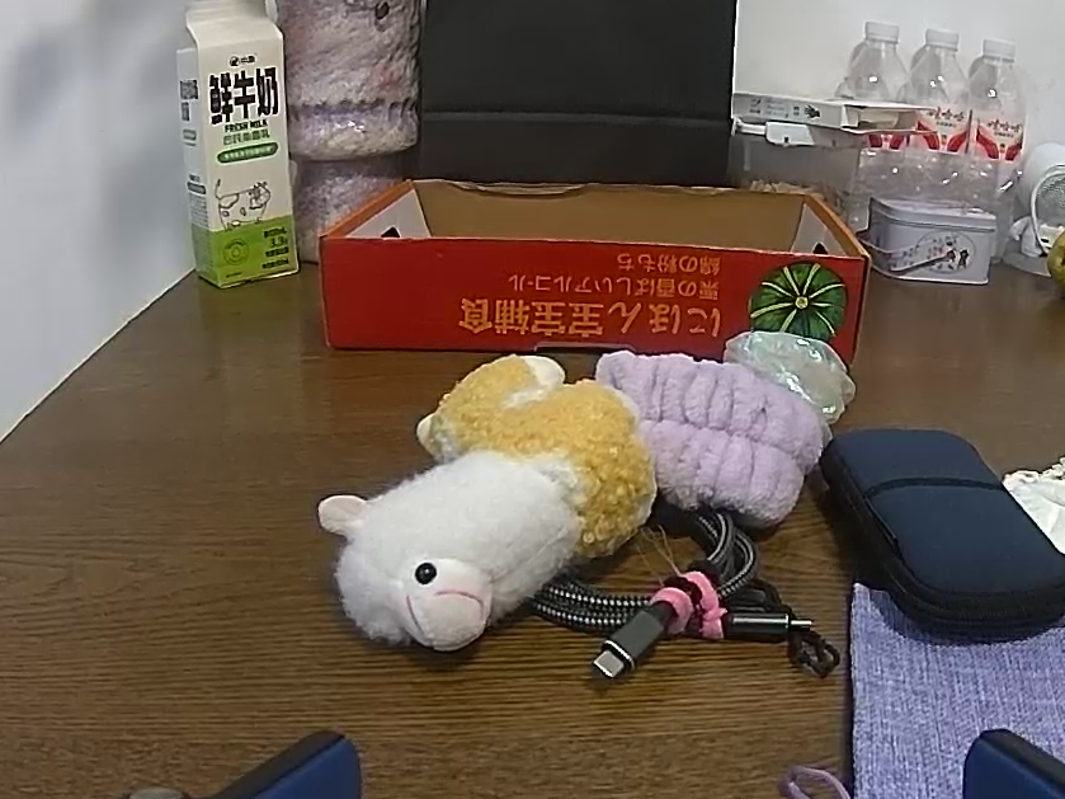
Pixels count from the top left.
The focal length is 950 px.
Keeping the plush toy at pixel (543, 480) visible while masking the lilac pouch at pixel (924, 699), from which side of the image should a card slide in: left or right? right
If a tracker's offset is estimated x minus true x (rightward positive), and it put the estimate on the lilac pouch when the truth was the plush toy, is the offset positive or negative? positive
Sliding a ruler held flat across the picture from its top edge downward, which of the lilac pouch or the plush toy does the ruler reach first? the plush toy
